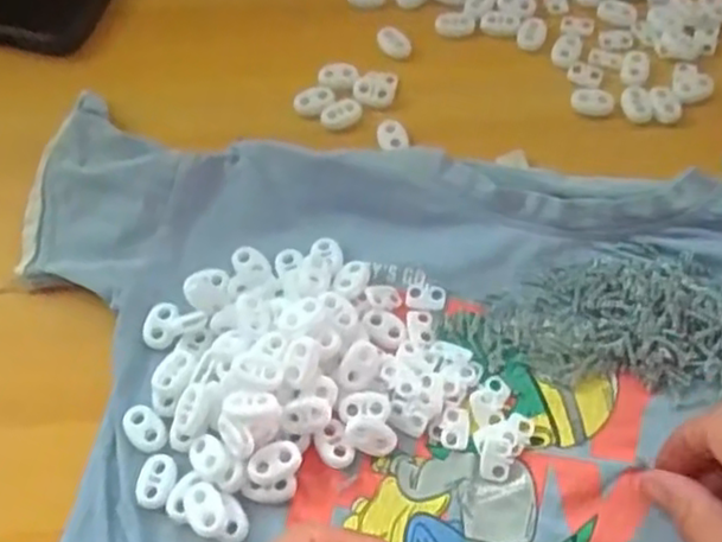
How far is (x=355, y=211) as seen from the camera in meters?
0.407

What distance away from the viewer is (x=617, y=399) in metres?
0.360

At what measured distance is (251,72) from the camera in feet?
1.505

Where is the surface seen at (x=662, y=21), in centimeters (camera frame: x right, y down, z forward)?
(17.0, -14.0, 45.9)

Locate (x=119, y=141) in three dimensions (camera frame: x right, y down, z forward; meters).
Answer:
(-0.124, -0.066, 0.428)

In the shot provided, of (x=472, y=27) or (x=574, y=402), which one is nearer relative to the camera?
(x=574, y=402)

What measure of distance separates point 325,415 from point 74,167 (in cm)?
18.5

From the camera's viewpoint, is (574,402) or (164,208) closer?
(574,402)

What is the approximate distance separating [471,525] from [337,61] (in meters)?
0.261

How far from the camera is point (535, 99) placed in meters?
0.440

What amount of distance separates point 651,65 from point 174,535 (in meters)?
0.338

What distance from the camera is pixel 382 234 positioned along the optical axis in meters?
0.402

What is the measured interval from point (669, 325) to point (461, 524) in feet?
0.418

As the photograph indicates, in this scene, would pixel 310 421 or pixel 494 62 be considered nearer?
pixel 310 421

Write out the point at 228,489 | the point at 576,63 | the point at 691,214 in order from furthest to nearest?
the point at 576,63
the point at 691,214
the point at 228,489

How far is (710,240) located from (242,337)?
0.225 meters

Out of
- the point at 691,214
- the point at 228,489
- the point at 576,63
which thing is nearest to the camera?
the point at 228,489

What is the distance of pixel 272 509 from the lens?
0.349 metres

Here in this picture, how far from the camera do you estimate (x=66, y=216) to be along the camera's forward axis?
0.419m

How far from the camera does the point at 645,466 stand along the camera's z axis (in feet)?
1.124

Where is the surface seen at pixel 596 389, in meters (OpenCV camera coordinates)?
(0.105, 0.053, 0.362)

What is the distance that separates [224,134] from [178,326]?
11.2 cm

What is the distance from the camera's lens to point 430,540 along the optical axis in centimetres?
33.6
